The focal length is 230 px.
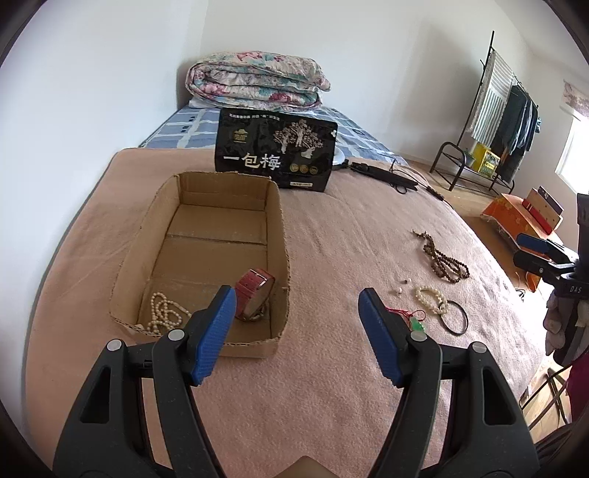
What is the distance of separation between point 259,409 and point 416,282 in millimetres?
298

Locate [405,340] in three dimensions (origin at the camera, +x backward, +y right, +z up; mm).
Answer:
(-69, 40, -39)

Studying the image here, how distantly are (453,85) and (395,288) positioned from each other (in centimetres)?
233.9

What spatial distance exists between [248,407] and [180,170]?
466 millimetres

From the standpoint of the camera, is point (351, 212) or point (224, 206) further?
point (351, 212)

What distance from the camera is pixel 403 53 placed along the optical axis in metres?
1.260

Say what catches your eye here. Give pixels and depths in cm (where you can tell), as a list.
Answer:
- clothes rack (493, 110)
- cardboard box (155, 220): 26.3 cm
- cream bead bracelet (431, 298)
- black snack bag (276, 154): 42.7 cm
- folded quilt (258, 78): 93.2 cm
- thin bangle (455, 316)

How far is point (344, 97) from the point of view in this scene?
4.958 ft

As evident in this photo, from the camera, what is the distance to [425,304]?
297 millimetres

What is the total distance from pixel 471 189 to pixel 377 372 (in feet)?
8.460

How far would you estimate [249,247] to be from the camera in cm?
31.6

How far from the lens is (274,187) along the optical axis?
0.342 m

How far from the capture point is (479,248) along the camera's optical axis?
1.491ft

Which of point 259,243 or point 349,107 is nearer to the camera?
point 259,243

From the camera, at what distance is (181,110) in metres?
0.900

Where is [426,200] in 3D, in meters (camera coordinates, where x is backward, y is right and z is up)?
(-0.576, 0.379, 0.090)

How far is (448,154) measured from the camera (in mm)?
1789

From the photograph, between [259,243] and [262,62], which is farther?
[262,62]
